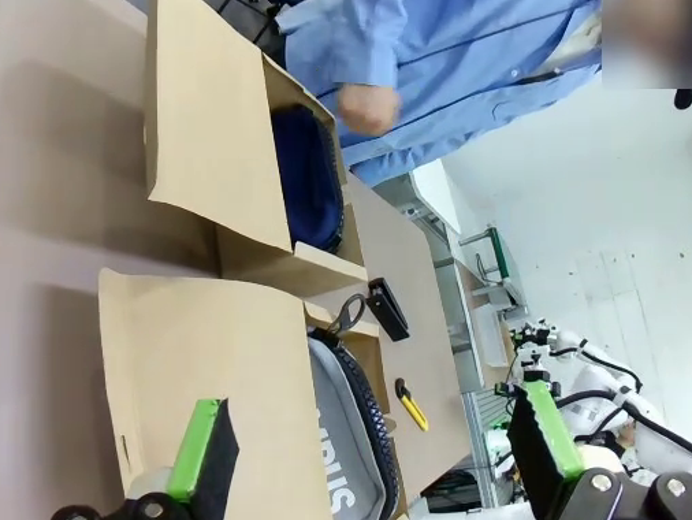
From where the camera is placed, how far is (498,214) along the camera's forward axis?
3753mm

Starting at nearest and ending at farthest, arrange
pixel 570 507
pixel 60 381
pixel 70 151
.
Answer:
1. pixel 570 507
2. pixel 60 381
3. pixel 70 151

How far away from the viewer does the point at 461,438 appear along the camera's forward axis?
1.097 m

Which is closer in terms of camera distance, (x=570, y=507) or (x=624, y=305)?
(x=570, y=507)

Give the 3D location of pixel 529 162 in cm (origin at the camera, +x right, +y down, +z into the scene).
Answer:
(135.0, -72.6, 343.8)

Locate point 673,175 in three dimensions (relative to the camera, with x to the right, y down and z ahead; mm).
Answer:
(2572, -681, 3278)

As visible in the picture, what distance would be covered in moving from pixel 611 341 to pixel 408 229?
273.3 centimetres

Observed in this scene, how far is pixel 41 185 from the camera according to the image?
315 mm

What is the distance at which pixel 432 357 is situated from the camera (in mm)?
1058

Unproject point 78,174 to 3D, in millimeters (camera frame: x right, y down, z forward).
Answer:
(-211, -69, 350)

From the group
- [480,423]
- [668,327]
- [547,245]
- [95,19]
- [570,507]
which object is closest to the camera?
[570,507]

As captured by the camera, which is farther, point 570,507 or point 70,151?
point 70,151

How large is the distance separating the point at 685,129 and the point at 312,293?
3752 millimetres

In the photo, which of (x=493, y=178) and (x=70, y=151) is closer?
(x=70, y=151)

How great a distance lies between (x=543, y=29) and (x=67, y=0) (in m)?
0.694

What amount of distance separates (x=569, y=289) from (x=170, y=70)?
11.630ft

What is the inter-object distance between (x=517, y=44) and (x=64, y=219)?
0.715 m

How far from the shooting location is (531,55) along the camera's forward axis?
2.466 ft

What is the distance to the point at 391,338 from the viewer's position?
0.869 meters

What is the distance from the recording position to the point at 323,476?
0.389 m

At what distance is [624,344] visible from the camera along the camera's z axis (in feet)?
10.254

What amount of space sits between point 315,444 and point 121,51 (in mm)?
411

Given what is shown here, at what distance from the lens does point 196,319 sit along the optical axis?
1.101 ft
